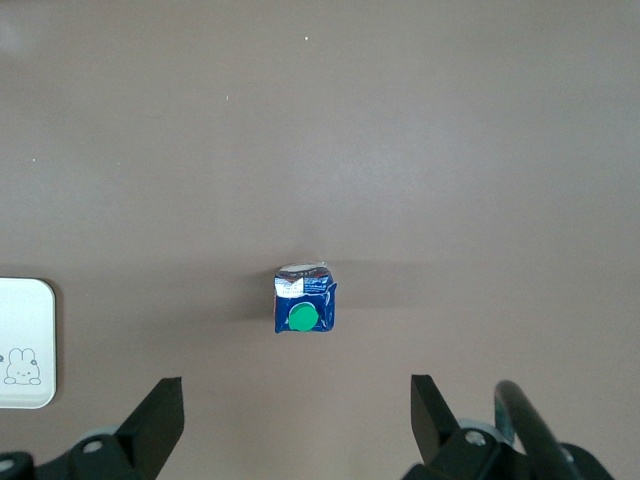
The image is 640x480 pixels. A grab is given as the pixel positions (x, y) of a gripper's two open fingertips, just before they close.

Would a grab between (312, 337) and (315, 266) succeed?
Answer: Yes

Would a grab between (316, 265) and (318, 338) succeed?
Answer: Yes

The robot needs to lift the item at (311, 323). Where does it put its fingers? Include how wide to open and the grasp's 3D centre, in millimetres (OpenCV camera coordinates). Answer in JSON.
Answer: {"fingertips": [[268, 301], [341, 302]], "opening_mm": 88, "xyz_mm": [-21, 73, 466]}

